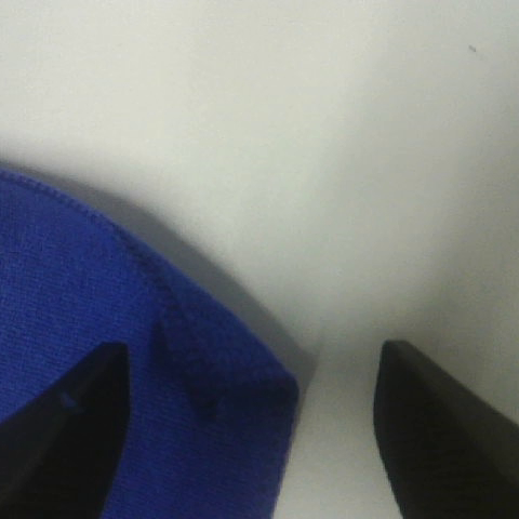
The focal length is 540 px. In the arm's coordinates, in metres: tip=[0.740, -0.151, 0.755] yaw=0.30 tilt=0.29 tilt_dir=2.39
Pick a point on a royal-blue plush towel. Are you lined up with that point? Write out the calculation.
Royal-blue plush towel: at (81, 384)
Where the gripper would land: (251, 381)
Error right in the picture ≈ -0.027 m
Error up in the picture ≈ 0.008 m
Picture right, in the arm's axes = (cos(yaw), sin(yaw)) = (cos(0.30), sin(0.30)) = (0.955, 0.296)
Picture up, in the arm's axes = (-sin(yaw), cos(yaw)) = (-0.296, 0.955)
Move = error right × picture right + error up × picture up = -0.027 × (0.955, 0.296) + 0.008 × (-0.296, 0.955) = (-0.028, 0.000) m
Goal = tip + move = (0.740, -0.151) + (-0.028, 0.000) = (0.712, -0.151) m
Distance to move = √((-0.028)² + 0.000²) = 0.028 m
Lined up (within 0.02 m)? 0.028 ≥ 0.02, so no
